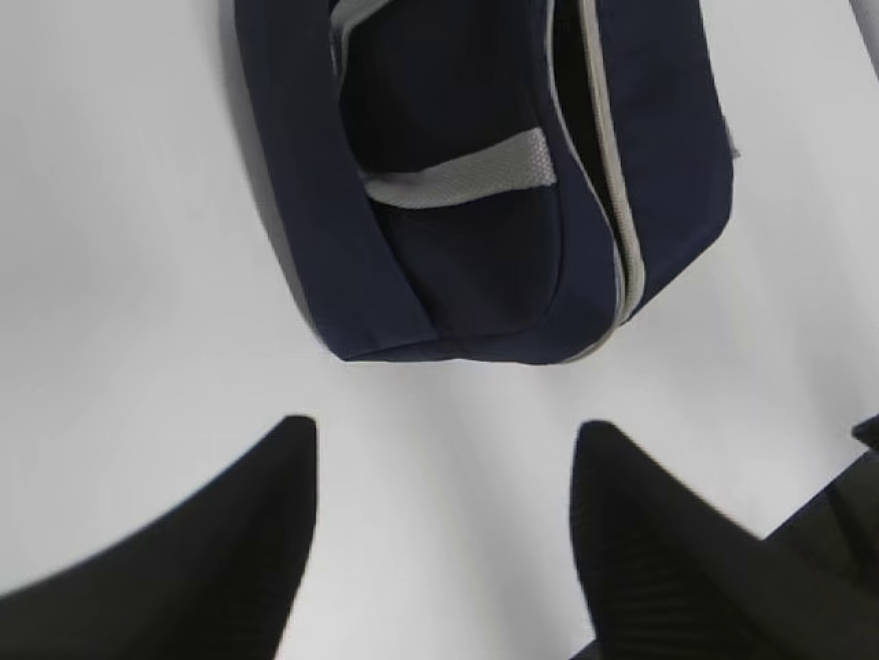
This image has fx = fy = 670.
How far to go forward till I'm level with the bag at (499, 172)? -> It's 0.152 metres.
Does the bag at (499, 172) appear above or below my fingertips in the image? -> The bag at (499, 172) appears above the fingertips in the image.
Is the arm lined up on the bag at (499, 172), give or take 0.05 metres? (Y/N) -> Y
